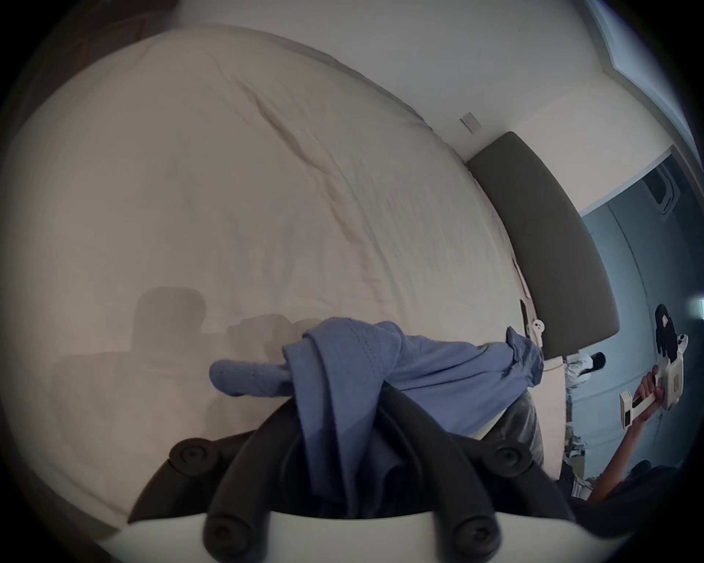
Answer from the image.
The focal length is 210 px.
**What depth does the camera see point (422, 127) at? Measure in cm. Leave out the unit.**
84.4

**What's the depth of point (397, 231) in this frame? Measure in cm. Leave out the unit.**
26.0

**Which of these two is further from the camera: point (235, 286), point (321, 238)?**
point (321, 238)

